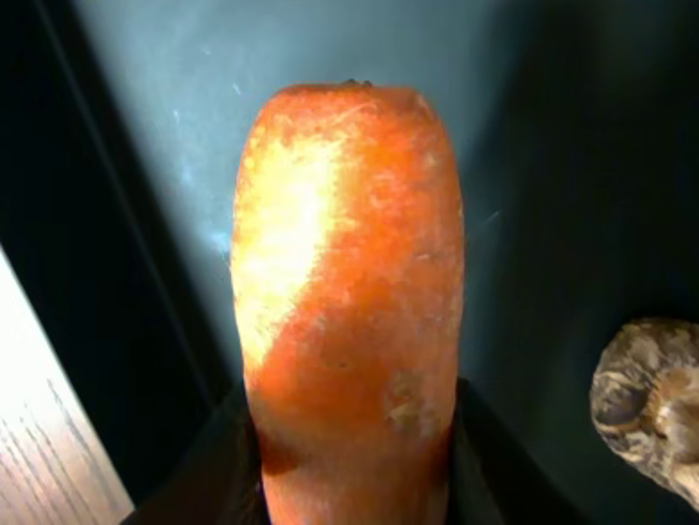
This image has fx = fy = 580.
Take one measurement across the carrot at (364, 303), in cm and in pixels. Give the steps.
Actual size ≈ 2.9 cm
Endpoints: (233, 303), (463, 303)
Size in pixels = 463 - 233 = 230 px
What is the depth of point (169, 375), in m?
0.174
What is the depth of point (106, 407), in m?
0.148
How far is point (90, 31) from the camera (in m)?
0.154
